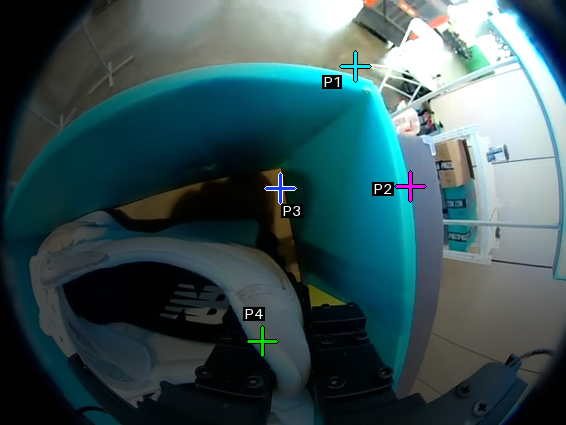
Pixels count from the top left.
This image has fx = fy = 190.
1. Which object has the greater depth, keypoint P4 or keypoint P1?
Keypoint P1
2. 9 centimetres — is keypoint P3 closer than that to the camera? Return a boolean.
False
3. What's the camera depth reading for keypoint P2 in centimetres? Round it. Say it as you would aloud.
Twenty-six centimetres
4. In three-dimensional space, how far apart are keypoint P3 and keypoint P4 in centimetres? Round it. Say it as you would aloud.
Fifteen centimetres
